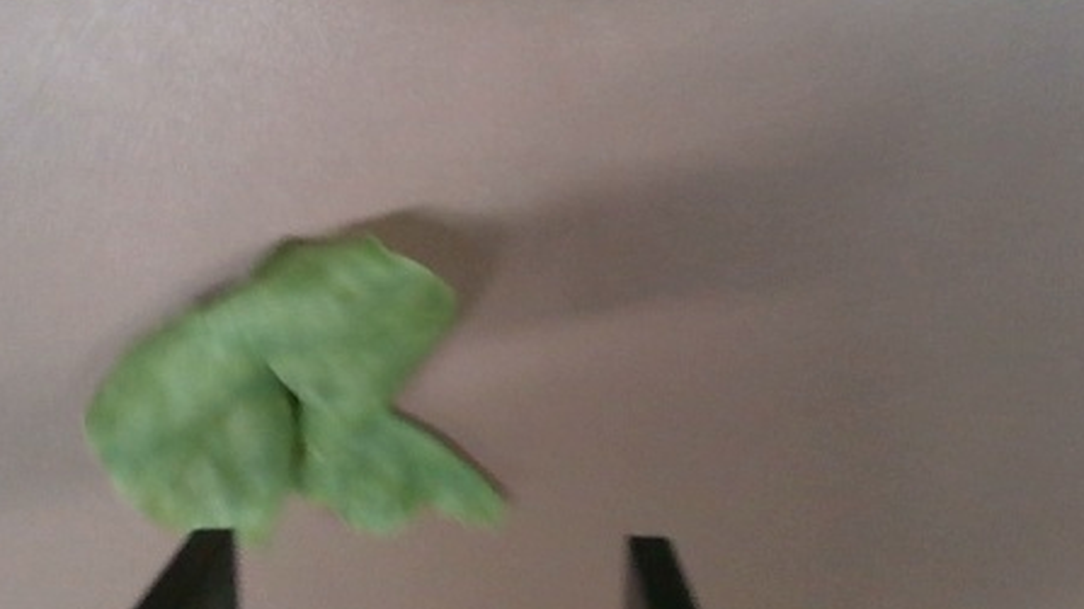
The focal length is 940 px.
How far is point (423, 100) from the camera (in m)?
0.262
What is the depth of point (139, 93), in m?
0.258
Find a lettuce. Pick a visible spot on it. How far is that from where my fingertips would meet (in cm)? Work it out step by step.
Where the fingertips would meet: pixel (431, 603), depth: about 16.4 cm
Lettuce: pixel (299, 396), depth: about 26.6 cm
Forward = object depth - fingertip depth = 26.6 - 16.4 = 10.2 cm
Right of the fingertips: about -4.4 cm
Down from the fingertips: about -2.0 cm
Straight-line distance = sqrt(forward^2 + right^2 + down^2) = sqrt(10.2^2 + (-4.4)^2 + (-2.0)^2) = 11.3 cm
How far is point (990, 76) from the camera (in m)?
0.268
